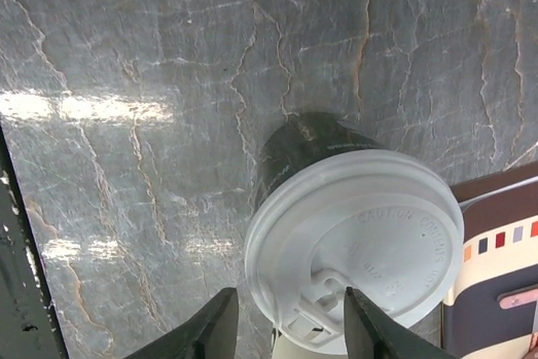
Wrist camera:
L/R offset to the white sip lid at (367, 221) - right 1.0 inches
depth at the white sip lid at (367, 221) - 5.4 inches
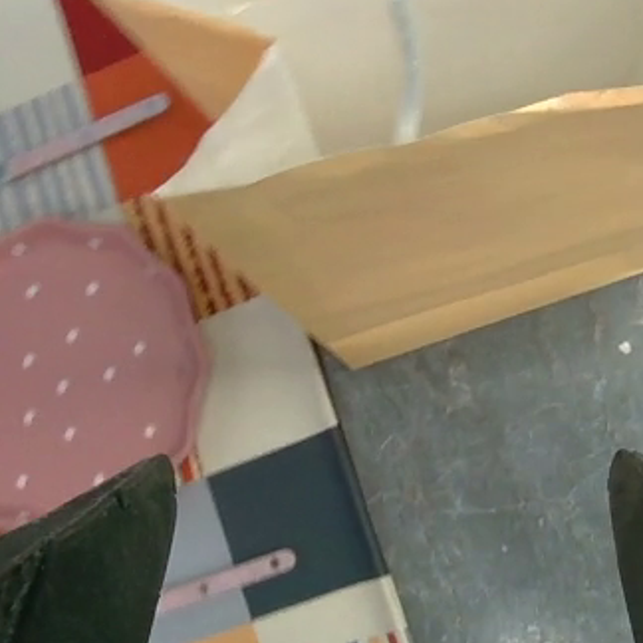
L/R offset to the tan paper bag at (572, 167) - right 2.2 inches
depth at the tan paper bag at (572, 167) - 9.6 inches
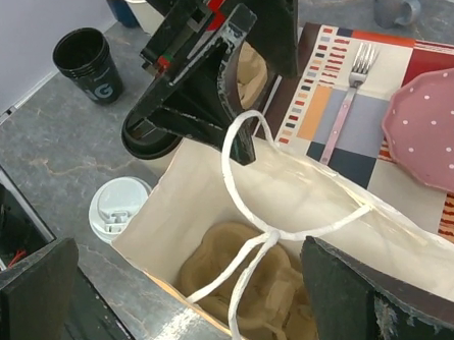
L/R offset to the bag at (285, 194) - right 3.2 inches
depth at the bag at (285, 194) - 13.5 inches
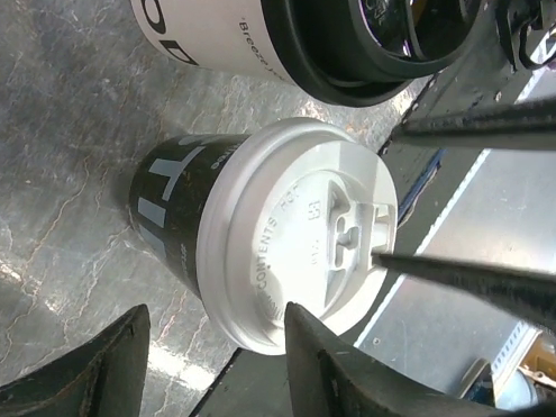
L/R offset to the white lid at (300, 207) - right 1.1 inches
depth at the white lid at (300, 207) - 5.9 inches
